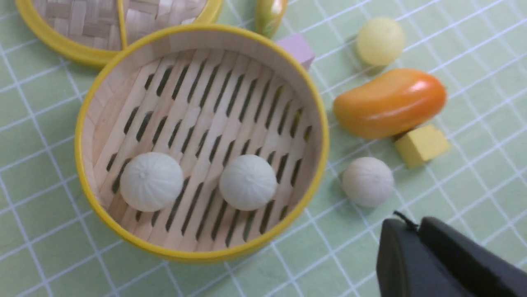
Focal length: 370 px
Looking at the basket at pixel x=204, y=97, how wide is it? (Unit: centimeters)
About 21.7 centimeters, judging by the image.

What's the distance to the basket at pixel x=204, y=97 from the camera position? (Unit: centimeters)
I'd estimate 38.4 centimeters.

